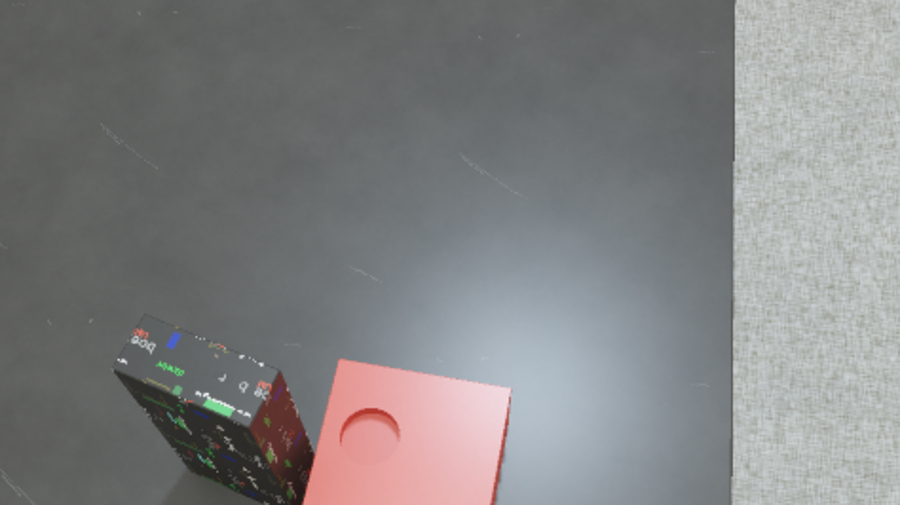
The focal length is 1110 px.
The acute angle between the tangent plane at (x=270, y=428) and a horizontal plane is 90°.
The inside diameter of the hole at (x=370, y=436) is 41 millimeters.
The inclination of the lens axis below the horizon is 61°.
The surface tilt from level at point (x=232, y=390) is 0°.
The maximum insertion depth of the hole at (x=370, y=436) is 11 millimeters.
